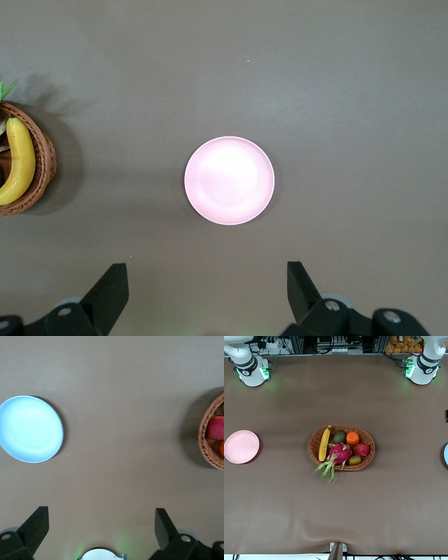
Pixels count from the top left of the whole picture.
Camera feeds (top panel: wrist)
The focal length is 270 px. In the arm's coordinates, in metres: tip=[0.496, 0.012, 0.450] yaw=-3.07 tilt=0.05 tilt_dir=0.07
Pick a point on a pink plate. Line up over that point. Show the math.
Pink plate: at (231, 181)
Going straight down, the gripper lands at: (229, 172)
Gap right in the image ≈ 0.003 m
Gap up in the image ≈ -0.018 m
Image right, in the arm's axes = (cos(yaw), sin(yaw)) = (cos(-3.07), sin(-3.07)) = (-0.997, -0.072)
Image up, in the arm's axes = (-sin(yaw), cos(yaw)) = (0.072, -0.997)
Move = gap right × image right + gap up × image up = 0.003 × (-0.997, -0.072) + (-0.018) × (0.072, -0.997) = (-0.004, 0.018) m
New position = tip + move = (0.496, 0.012) + (-0.004, 0.018) = (0.492, 0.030) m
Length of the move = √((-0.004)² + 0.018²) = 0.018 m
Lined up already (within 0.02 m)? 0.018 < 0.02, so yes
